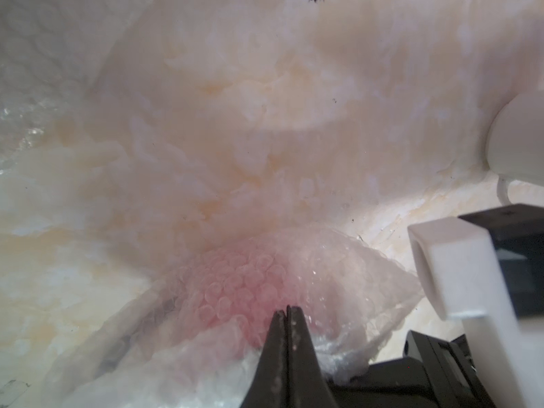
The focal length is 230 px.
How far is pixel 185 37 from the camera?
0.12 meters

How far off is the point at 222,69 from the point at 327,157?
0.299ft

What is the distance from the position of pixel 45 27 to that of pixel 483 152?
353 millimetres

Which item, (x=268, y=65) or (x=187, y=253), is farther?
(x=187, y=253)

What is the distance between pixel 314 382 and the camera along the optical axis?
0.201ft

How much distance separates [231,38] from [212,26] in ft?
0.04

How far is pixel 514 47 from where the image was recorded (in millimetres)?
199

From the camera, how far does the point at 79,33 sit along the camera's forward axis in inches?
4.26

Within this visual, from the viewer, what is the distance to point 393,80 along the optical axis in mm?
170

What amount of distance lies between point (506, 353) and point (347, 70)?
0.521 feet

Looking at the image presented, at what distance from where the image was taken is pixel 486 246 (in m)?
0.07

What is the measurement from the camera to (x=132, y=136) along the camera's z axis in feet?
0.42

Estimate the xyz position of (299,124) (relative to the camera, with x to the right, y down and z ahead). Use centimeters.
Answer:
(1.9, -5.2, 15.8)

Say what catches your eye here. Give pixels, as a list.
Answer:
- red mug (248, 285)

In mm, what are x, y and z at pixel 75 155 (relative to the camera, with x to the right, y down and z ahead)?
(-103, -24, 124)

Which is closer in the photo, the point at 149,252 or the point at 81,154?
the point at 81,154

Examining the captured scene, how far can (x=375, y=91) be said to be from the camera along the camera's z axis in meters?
0.17

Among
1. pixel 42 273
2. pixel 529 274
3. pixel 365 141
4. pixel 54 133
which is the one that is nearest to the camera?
pixel 529 274
